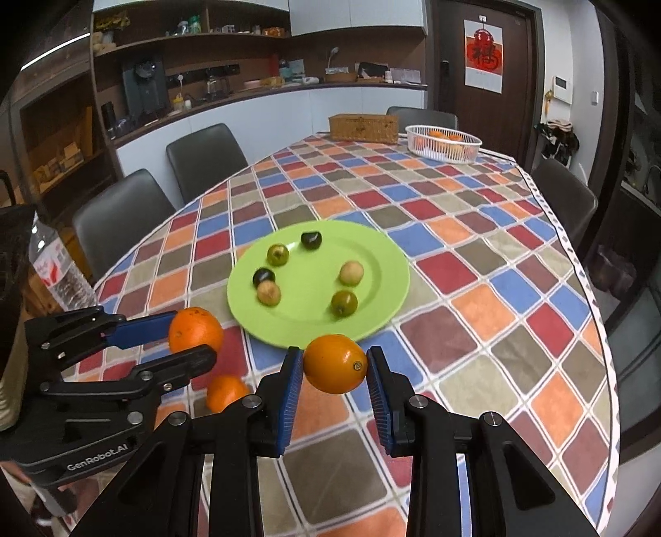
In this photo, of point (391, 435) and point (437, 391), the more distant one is point (437, 391).
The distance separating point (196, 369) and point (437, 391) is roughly 8 inches.
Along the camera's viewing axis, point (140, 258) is 16 inches out.
